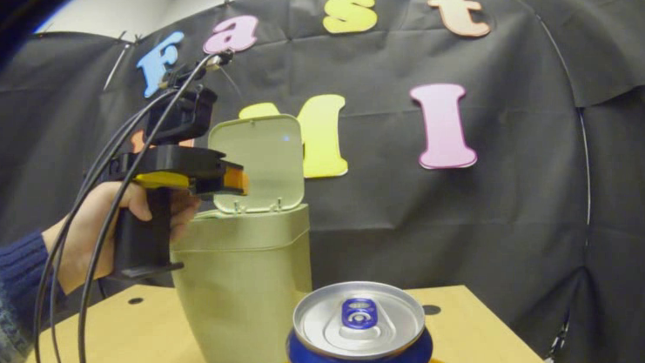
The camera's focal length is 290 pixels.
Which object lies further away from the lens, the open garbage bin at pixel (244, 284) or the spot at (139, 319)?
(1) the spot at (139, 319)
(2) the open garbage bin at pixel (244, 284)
1
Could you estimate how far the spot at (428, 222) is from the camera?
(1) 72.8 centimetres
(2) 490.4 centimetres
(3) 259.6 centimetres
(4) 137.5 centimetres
1
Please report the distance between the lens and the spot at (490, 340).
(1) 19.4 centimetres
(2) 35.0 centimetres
2
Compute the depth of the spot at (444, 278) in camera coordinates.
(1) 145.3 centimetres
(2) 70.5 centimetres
2
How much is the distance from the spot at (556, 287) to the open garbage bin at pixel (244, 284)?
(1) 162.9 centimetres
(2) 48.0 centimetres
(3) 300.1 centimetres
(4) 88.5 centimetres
4
